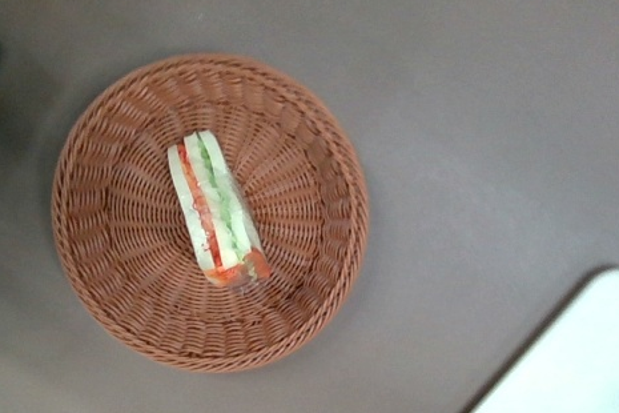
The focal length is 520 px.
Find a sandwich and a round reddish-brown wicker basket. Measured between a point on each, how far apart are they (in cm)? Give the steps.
Sandwich: at (224, 237), depth ≈ 41.7 cm
Round reddish-brown wicker basket: at (121, 236), depth ≈ 53.2 cm
Offset across the image ≈ 11.3 cm
Depth offset = 53.2 - 41.7 = 11.5 cm
Total distance = √(offset across the image² + depth offset²) = √(11.3² + 11.5²) = 16.1 cm
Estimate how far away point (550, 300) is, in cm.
53.0
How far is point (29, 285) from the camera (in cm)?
56.2
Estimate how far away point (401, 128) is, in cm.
49.8
